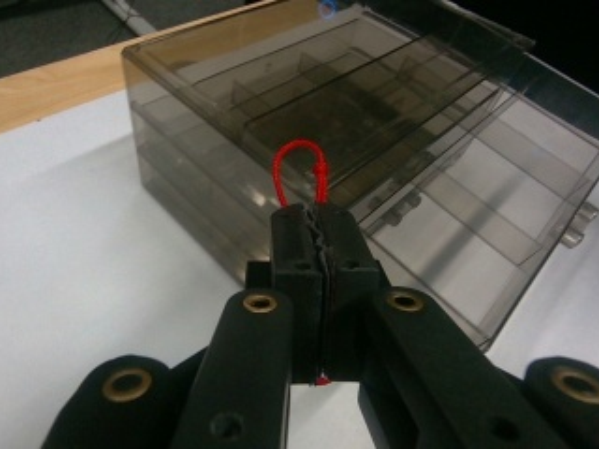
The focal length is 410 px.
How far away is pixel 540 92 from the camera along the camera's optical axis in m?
0.292

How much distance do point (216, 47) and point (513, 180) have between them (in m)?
0.268

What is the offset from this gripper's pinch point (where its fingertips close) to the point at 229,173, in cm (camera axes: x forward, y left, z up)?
(7.3, 3.4, 3.2)

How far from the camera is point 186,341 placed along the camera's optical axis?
0.712 feet

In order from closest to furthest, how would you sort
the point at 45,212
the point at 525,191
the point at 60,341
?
the point at 60,341
the point at 45,212
the point at 525,191

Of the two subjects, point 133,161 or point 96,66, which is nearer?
point 133,161

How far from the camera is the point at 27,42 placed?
4.417 feet

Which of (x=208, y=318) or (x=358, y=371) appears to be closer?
(x=358, y=371)

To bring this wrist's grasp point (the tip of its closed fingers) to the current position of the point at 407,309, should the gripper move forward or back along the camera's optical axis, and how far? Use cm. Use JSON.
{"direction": "back", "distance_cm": 4.0}

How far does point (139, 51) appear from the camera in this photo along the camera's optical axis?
20.0 cm

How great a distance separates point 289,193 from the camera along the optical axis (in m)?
0.166

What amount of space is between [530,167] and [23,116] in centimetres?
37.7

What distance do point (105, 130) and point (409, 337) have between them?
303mm

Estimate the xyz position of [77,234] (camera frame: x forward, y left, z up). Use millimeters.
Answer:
(242, 138, -6)

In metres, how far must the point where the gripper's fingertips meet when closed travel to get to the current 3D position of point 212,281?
0.142

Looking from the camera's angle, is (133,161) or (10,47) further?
(10,47)

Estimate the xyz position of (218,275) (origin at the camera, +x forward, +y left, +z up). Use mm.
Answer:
(245, 50, -31)

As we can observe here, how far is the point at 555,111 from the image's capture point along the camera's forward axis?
0.958ft

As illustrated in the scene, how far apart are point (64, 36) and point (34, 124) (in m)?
1.423

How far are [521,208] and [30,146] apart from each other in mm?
376

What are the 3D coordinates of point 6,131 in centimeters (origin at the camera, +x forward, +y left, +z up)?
(30.7, 23.5, 7.4)

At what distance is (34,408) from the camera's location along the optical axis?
182mm

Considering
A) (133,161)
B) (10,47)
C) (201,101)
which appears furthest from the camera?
(10,47)

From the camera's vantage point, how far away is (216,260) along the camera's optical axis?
0.251 meters

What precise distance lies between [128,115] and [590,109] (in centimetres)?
33.0

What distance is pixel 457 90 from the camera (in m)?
0.230

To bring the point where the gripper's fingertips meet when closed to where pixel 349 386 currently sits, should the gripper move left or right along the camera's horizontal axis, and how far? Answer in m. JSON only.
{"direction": "right", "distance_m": 0.025}
